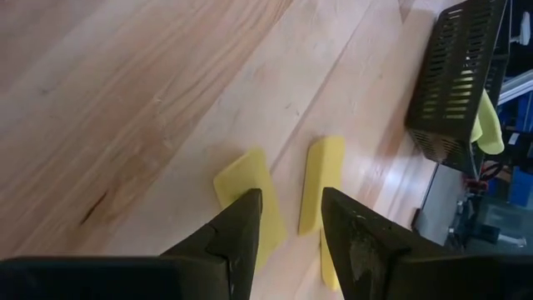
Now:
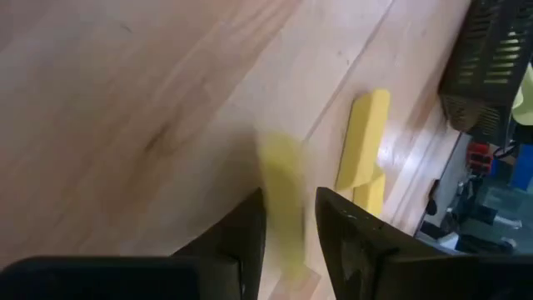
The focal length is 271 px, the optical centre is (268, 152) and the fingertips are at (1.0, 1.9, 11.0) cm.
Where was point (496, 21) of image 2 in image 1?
[450, 60]
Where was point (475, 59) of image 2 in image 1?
[434, 96]
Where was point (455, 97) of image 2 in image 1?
[421, 131]
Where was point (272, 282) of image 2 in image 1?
out of view
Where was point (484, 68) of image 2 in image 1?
[443, 104]
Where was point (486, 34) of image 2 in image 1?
[442, 72]
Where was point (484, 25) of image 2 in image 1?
[440, 64]
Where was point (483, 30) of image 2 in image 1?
[440, 69]
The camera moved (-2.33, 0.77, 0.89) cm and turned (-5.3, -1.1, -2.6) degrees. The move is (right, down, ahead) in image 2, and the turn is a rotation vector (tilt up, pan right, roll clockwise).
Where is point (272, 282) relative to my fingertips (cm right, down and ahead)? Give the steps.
Same point in image 1: out of view, so can't triangulate
Depth: about 11.7 cm
Right of the camera = (x - centre x) * depth / focal length = (272 - 268) * 11.7 / 271 = 0.2 cm
Down from the camera = (y - centre y) * depth / focal length = (282 - 152) * 11.7 / 271 = 5.6 cm
From the fingertips = (right, down, depth) - fingertips = (0.2, 5.6, 11.7) - (1.0, 1.9, 11.0) = (-0.8, 3.7, 0.7) cm
Would closing now pinch that exact spot? no
